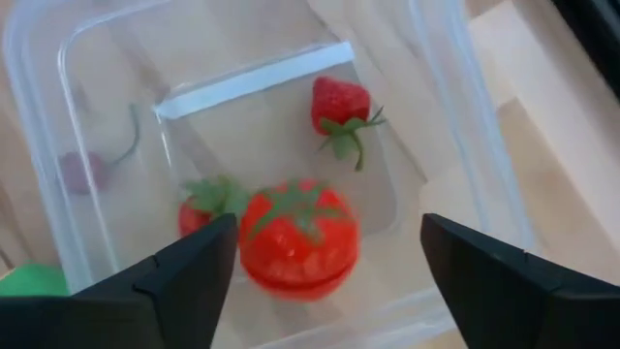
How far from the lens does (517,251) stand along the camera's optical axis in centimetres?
7.7

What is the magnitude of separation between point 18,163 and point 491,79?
0.946 ft

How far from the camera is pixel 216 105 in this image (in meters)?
0.188

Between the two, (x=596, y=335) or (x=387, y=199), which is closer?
(x=596, y=335)

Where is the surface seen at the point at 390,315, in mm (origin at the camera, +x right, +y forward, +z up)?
(48, 187, -84)

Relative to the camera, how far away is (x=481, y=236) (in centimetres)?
8.7

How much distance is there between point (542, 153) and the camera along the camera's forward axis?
0.640 feet

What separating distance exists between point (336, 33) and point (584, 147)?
0.171 meters

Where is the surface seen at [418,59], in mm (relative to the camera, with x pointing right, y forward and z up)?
(68, 194, 71)

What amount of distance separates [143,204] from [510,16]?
254 millimetres

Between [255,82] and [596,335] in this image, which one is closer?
[596,335]

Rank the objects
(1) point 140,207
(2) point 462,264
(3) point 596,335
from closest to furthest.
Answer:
(3) point 596,335, (2) point 462,264, (1) point 140,207

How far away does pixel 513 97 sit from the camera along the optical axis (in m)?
0.196

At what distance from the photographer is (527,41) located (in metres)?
0.198

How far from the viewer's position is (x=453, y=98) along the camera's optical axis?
0.194 m

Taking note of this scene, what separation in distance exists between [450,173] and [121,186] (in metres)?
0.197

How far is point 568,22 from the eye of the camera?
198 mm
